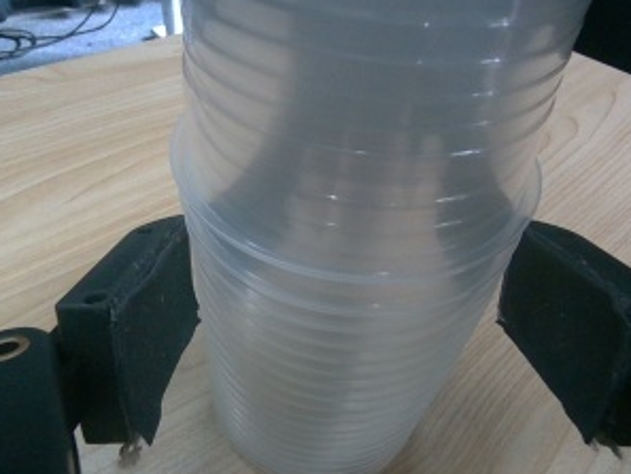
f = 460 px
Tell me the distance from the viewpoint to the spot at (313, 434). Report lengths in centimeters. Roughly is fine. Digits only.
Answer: 12
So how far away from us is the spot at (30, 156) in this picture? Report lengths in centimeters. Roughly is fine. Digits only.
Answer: 24
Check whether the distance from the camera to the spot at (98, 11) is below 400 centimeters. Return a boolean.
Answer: true
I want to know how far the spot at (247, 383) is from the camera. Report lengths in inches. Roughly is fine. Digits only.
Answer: 4
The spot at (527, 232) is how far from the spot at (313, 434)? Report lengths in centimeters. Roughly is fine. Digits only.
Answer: 7
